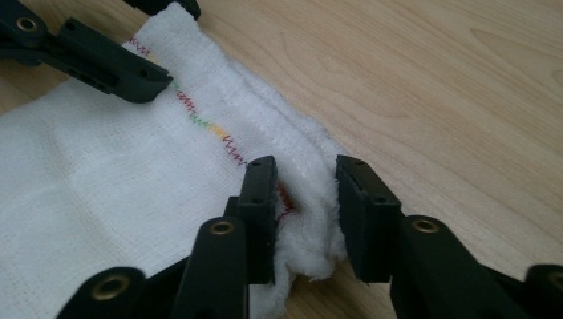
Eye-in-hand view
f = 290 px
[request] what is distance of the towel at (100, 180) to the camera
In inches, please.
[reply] ~4.0 in.
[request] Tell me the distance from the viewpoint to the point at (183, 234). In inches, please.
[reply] ~3.6 in.
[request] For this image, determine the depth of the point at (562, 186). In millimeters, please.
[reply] ~106 mm.
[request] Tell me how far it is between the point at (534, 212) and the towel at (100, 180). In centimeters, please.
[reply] ~15.5 cm.
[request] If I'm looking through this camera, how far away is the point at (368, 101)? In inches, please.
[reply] ~5.0 in.
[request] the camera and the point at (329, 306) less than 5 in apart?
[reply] Yes.
